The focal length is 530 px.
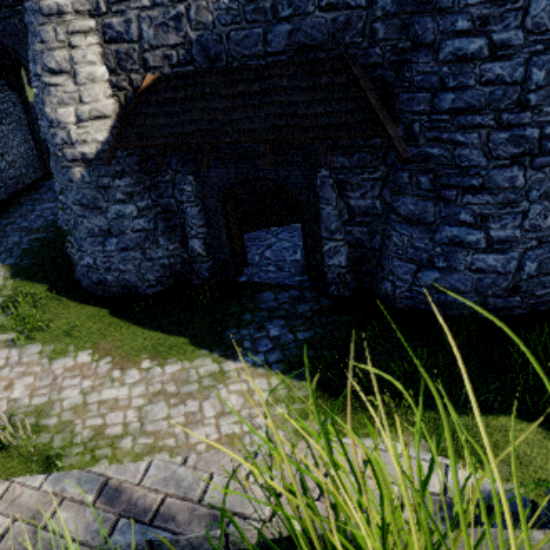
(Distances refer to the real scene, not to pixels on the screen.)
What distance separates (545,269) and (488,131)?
9.10 feet

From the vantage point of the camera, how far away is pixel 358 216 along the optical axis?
461 inches

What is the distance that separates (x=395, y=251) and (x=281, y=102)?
3798 mm

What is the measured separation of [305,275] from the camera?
13.5 metres

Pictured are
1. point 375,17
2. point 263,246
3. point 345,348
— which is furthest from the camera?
point 263,246

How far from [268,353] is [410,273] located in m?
3.20

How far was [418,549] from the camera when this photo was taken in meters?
1.29

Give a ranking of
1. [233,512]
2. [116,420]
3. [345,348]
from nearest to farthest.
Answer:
[233,512] → [116,420] → [345,348]

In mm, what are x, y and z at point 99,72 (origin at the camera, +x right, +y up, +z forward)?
(-3928, 4547, 11075)

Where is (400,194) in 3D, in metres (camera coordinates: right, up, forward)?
(2.37, 1.64, 11.01)

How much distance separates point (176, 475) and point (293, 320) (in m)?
8.98

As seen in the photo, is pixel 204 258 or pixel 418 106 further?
pixel 204 258

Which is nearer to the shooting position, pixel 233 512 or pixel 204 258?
pixel 233 512

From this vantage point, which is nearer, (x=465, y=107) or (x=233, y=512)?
(x=233, y=512)

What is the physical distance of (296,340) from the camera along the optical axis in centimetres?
1129

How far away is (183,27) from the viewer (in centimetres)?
1022

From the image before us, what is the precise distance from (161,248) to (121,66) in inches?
179

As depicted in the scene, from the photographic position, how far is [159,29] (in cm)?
1034

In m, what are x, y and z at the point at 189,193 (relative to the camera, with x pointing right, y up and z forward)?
(-2.02, 1.93, 12.21)

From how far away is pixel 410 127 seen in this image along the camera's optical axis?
10035 mm

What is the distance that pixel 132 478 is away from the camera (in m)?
3.04

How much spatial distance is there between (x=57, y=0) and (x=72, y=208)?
4939 mm

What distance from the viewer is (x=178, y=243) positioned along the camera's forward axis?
1335cm
